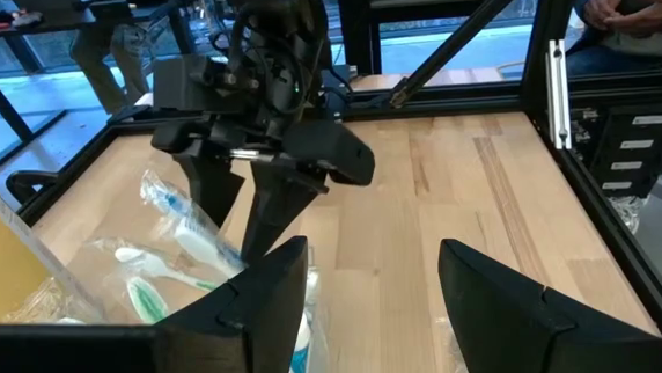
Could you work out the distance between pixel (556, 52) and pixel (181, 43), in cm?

207.3 cm.

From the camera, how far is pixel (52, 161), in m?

2.364 m.

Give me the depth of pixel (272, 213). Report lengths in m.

0.252 m.

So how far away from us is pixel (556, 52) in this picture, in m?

0.518 m.

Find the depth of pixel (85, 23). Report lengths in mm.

1733 mm.

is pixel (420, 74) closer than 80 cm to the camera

Yes.

